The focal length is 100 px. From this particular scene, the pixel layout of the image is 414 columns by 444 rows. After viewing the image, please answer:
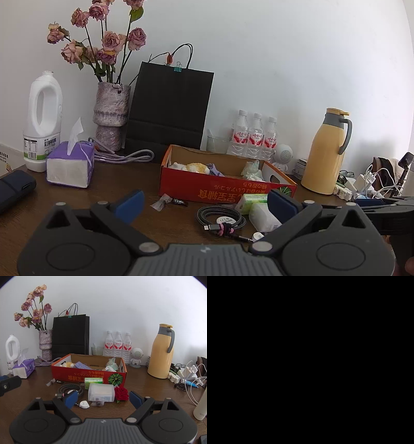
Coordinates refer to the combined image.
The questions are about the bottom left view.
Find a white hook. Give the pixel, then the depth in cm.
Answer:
(84,404), 27.5 cm

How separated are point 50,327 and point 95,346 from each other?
0.418m

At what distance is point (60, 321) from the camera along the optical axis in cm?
54.3

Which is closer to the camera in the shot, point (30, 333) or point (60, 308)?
point (60, 308)

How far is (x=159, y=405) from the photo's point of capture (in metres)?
0.080

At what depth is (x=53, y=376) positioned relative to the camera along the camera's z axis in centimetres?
40.4

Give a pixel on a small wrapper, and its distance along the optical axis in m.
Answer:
(50,382), 0.372 m

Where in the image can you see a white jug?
[12,352]

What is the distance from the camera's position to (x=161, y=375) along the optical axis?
0.482 meters

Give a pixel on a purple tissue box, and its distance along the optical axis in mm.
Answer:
(24, 368), 361 mm

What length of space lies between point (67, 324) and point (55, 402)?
1.977 ft

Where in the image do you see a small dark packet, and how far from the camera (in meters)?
[97,403], 0.284 meters

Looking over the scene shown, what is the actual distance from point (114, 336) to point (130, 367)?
0.241 m

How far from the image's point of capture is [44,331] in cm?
55.5

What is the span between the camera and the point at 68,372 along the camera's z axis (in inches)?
15.26

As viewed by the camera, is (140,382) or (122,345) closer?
(140,382)

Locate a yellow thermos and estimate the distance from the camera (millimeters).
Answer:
(161, 352), 453 millimeters

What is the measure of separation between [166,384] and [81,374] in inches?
16.70

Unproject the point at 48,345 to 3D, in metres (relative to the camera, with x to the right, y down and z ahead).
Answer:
(-0.404, -0.177, 0.612)

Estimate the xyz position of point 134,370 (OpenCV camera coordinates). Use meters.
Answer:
(0.191, 0.007, 0.591)

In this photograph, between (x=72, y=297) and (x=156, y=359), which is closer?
(x=156, y=359)

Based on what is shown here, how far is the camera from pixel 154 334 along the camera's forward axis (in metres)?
0.612

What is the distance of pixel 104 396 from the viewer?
0.951 ft
